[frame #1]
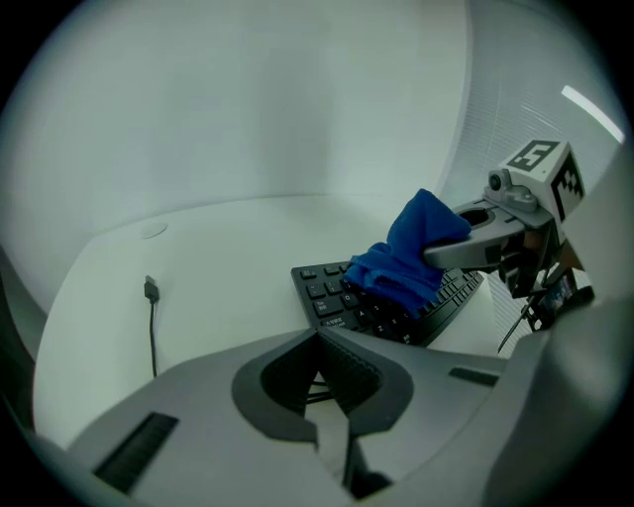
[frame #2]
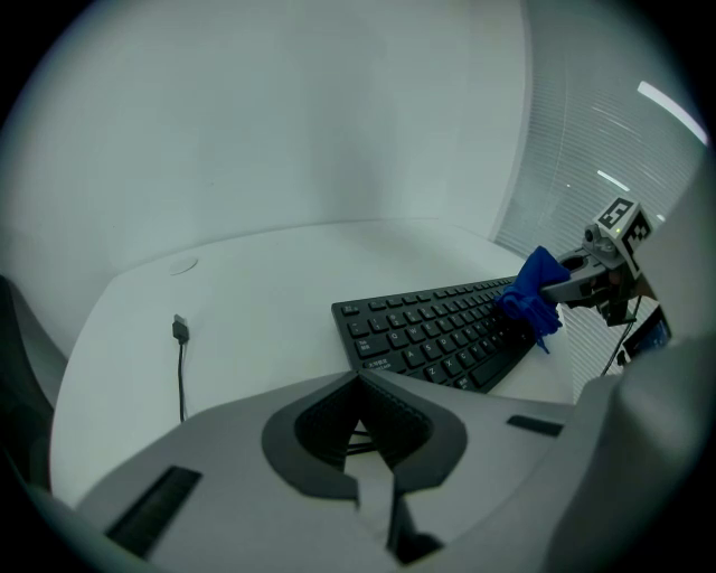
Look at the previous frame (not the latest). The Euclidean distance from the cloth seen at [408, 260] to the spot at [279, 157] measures 39.8 centimeters.
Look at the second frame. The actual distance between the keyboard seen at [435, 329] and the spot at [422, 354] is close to 3.0 centimeters.
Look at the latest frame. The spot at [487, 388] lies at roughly 12.2 centimeters from the camera.
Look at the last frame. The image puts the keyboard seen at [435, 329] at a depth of 15.2 centimeters.
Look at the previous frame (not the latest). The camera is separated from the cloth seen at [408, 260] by 13.3 centimeters.
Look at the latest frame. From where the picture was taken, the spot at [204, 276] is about 20.8 centimeters away.
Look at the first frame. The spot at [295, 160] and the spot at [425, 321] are 46.6 centimeters apart.
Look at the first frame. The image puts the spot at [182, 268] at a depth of 15.9 centimeters.
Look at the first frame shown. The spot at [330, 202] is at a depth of 46.5 centimeters.
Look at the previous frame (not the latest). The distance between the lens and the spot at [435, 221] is 10.5 centimeters.
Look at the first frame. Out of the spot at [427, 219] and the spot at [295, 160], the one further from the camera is the spot at [295, 160].
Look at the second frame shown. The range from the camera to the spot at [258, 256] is 27.0 centimeters.
